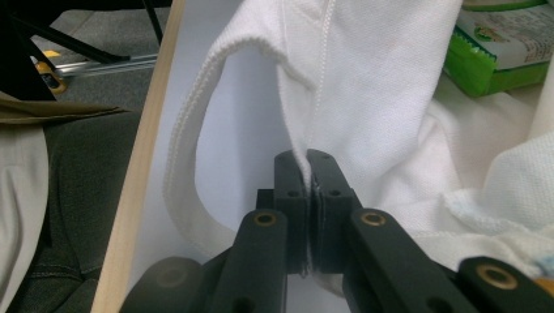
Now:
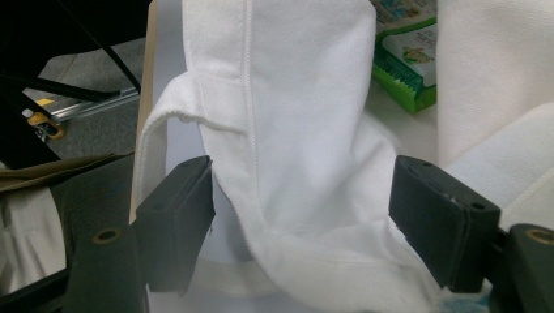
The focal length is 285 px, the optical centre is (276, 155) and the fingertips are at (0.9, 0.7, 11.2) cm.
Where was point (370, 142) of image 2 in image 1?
[428, 128]
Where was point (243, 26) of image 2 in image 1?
out of view
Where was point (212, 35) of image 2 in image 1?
out of view
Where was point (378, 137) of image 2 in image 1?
[436, 122]
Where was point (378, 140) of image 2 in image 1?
[435, 125]
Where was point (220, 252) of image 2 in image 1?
[228, 213]
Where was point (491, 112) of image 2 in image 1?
out of view
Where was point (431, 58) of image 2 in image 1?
[506, 39]
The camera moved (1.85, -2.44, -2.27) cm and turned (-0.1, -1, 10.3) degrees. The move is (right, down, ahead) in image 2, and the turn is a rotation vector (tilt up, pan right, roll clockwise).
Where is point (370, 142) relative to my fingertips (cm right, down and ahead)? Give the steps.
Match in image 1: (428, 128)
Lens distortion: small
Corrected for the turn = (428, 128) rotated by (0.1, 1, -10.3) degrees = (427, 100)
Parallax in x = 427 − 370 = 57 px
Pixels from centre = 427 − 276 = 151 px
Depth = (focal length × move right − pixels from centre × move ahead) ÷ parallax = (285 × 1.85 − 151 × (-2.27)) ÷ 57 = (527.25 − (-342.77)) ÷ 57 = 870.02 ÷ 57 = 15.3 cm
Right of the camera = (x − centre x) × depth ÷ focal length = (370 − 276) × 15.3 ÷ 285 = 5.0 cm
Down from the camera = (y − centre y) × depth ÷ focal length = (142 − 155) × 15.3 ÷ 285 = -0.7 cm
Offset = (right, down, depth) − fingertips = (5.0, -0.7, 15.3) − (0.9, 0.7, 11.2) = (4.1, -1.4, 4.1) cm
If I closed now, would that point be between the fingertips? no
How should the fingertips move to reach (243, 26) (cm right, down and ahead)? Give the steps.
Match in image 1: out of view, so can't triangulate
Depth by eye ≈ 12.3 cm
Right of the camera = (x − centre x) × depth ÷ focal length = (243 − 276) × 12.3 ÷ 285 = -1.4 cm
Down from the camera = (y − centre y) × depth ÷ focal length = (26 − 155) × 12.3 ÷ 285 = -5.6 cm
Offset = (right, down, depth) − fingertips = (-1.4, -5.6, 12.3) − (0.9, 0.7, 11.2) = (-2.3, -6.3, 1.1) cm
If I closed now, would that point be between the fingertips? no
